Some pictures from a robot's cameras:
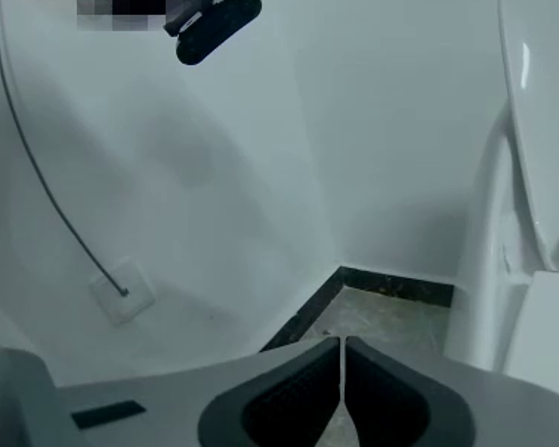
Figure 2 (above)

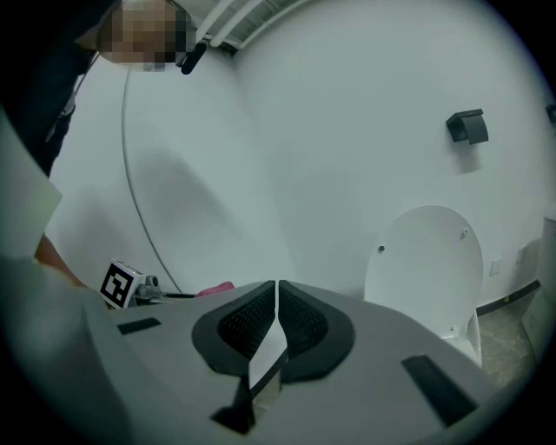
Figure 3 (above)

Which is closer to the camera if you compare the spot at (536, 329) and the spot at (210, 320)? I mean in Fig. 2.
the spot at (536, 329)
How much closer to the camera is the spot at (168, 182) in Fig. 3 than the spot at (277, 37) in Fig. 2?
0.161 metres
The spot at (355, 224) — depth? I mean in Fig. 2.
0.693 metres
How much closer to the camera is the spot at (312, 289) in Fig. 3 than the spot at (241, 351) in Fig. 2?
0.477 metres
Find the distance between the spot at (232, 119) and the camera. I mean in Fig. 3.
0.713 metres
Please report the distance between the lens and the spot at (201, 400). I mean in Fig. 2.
0.055 metres
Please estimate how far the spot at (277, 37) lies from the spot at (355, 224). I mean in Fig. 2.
0.621 metres
